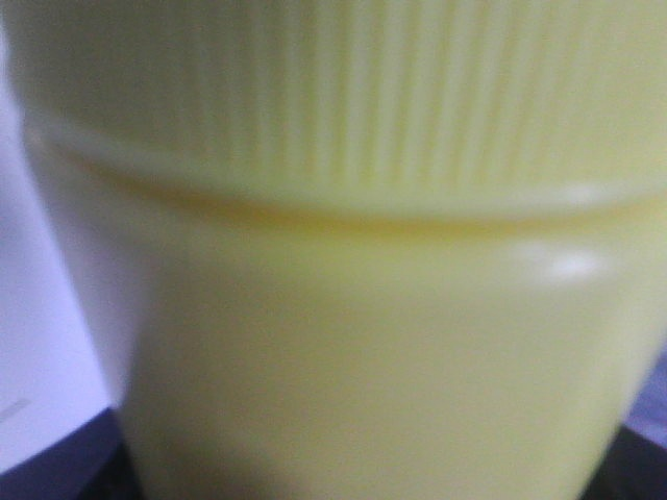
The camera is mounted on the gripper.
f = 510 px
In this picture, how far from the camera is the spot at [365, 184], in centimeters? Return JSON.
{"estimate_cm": 9}
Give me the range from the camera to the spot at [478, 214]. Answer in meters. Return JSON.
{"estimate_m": 0.10}
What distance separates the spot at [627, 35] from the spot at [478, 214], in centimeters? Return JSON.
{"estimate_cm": 5}
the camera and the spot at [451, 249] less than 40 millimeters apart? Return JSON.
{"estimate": false}
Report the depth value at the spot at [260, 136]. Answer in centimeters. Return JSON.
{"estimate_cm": 9}
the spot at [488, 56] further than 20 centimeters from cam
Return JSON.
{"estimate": false}
